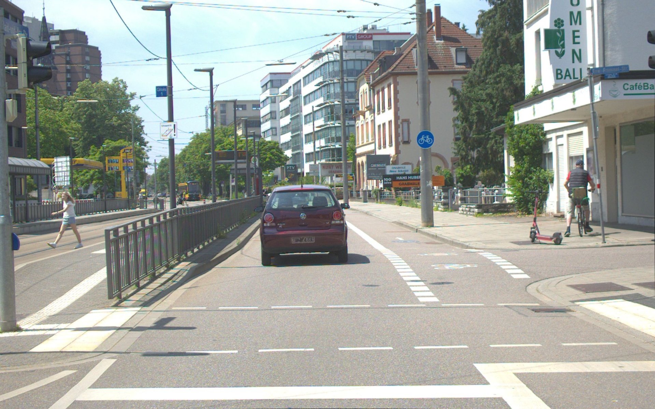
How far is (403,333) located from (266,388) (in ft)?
10.9

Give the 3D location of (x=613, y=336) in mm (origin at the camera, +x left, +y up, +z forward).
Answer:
(-2871, -1353, 11644)

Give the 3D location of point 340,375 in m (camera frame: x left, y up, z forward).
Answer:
(-0.12, -1.40, 9.41)

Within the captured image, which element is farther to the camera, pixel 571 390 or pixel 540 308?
pixel 540 308

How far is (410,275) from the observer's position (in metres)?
19.0

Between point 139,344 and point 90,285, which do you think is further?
point 90,285

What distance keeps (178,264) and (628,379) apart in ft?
36.9

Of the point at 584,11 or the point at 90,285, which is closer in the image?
the point at 90,285

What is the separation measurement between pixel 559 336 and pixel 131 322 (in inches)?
186

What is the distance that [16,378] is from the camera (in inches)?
378

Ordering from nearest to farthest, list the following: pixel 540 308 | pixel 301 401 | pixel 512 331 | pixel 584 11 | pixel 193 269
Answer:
pixel 301 401 → pixel 512 331 → pixel 540 308 → pixel 193 269 → pixel 584 11

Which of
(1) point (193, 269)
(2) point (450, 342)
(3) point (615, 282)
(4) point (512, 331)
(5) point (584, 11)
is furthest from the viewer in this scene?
(5) point (584, 11)

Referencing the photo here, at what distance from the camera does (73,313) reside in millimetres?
14382

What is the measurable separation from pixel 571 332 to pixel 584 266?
7.91 metres

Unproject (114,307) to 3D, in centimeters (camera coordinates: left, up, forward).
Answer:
(265, -134, 1468)

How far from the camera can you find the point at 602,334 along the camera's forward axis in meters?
11.8

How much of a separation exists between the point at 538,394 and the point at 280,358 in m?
2.60

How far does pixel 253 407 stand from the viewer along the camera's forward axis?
806 centimetres

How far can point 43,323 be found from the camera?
533 inches

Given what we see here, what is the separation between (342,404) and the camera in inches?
324

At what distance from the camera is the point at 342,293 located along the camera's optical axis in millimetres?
16445

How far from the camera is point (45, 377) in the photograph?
931cm

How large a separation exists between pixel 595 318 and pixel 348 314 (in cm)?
286
